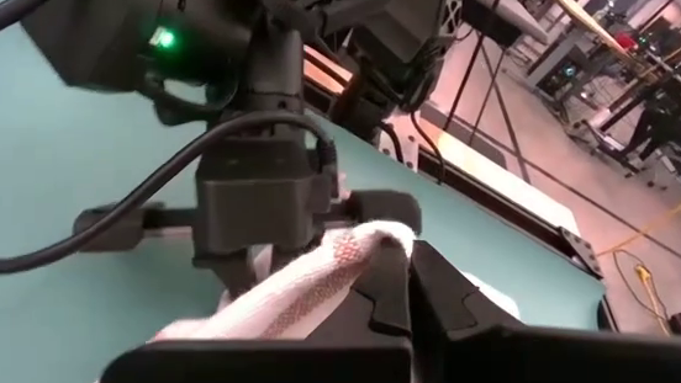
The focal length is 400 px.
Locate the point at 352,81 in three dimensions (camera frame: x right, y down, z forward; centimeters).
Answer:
(1.3, -11.7, 42.6)

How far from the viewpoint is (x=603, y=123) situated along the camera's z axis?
12.816 feet

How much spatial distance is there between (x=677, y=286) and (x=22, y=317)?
371.5cm

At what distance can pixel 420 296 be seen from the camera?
8.0cm

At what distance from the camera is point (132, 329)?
240 millimetres

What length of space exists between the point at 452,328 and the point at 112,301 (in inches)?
9.57

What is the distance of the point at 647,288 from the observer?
2537 millimetres

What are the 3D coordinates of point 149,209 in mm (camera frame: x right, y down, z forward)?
(-112, 11, 240)

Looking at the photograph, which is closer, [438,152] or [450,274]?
[450,274]

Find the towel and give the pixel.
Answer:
[330, 276]

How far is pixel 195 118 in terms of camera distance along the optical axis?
20.3cm

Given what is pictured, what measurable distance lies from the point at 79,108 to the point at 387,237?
318mm

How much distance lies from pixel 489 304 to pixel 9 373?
0.799 feet

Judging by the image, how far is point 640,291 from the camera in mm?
2463

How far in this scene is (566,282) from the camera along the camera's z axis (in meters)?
0.461

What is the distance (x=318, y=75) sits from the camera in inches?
18.38

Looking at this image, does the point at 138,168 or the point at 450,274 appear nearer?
the point at 450,274
